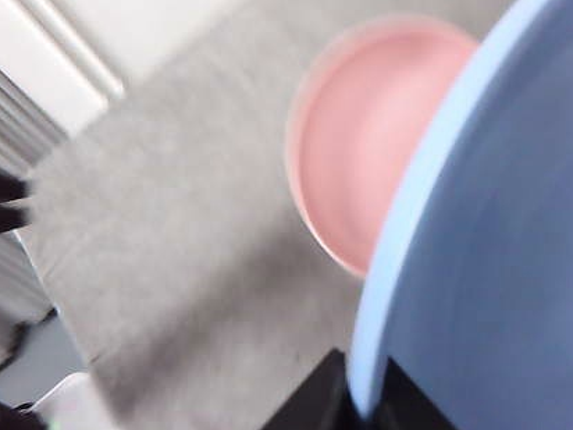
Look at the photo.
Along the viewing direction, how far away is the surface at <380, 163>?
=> Around 489 mm.
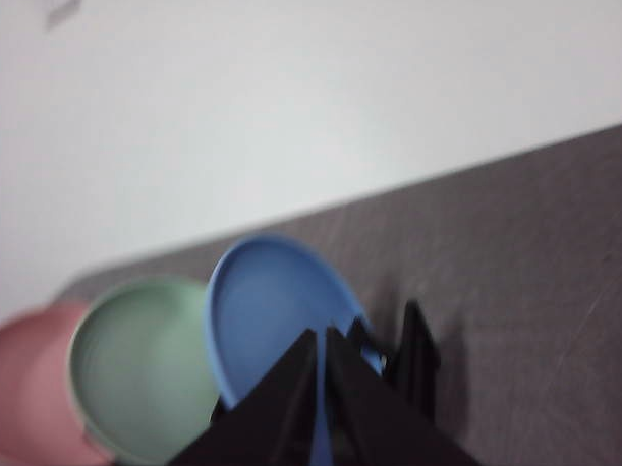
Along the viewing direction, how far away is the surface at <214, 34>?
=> Around 708 mm.
